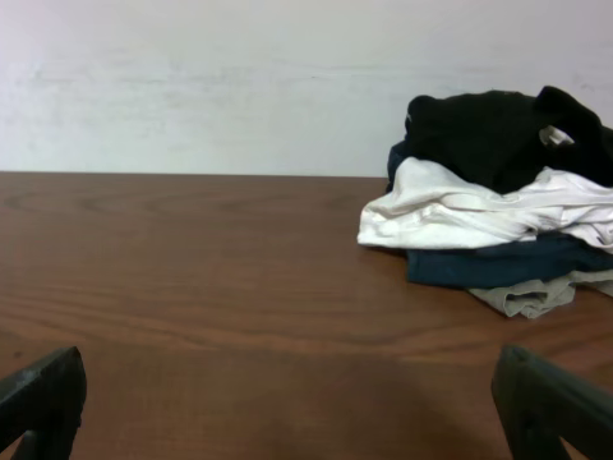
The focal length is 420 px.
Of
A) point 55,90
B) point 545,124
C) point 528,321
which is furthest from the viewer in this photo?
point 55,90

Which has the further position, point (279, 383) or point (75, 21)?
point (75, 21)

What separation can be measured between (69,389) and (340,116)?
54.1 centimetres

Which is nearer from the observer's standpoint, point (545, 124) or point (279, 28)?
point (545, 124)

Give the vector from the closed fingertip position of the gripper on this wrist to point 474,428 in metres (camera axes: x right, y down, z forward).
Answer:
(0.114, 0.095, 0.180)

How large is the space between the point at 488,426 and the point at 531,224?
0.178 metres

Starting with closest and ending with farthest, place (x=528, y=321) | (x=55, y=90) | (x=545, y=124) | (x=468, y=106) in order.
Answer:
(x=528, y=321)
(x=545, y=124)
(x=468, y=106)
(x=55, y=90)

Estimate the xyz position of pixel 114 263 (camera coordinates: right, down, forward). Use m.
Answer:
(-0.206, 0.036, 0.432)

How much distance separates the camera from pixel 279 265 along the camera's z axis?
0.435 meters

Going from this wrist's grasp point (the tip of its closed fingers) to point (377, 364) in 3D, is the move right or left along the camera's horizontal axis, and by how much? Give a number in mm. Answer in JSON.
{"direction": "right", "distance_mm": 59}

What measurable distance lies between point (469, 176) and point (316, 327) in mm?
203

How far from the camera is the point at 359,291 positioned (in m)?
0.395

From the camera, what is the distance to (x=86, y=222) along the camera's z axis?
0.509m

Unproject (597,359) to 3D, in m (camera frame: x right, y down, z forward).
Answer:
(0.222, 0.099, 0.327)

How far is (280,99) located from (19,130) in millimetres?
413

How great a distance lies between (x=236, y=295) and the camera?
39.0cm

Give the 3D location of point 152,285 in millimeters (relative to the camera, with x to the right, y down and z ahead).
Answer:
(-152, 55, 403)

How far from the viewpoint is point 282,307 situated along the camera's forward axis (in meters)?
0.376

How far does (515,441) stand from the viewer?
0.089m

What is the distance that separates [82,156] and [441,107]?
0.532 metres

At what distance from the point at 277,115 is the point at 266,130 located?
28 millimetres

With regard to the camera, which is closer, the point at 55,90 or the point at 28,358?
the point at 28,358

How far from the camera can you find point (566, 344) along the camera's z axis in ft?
1.113

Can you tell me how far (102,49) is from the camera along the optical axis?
21.68 inches

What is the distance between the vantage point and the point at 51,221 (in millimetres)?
512

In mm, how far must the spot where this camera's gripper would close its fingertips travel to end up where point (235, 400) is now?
219

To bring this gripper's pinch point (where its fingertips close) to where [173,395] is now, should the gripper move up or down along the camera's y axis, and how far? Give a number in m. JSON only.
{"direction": "down", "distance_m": 0.085}
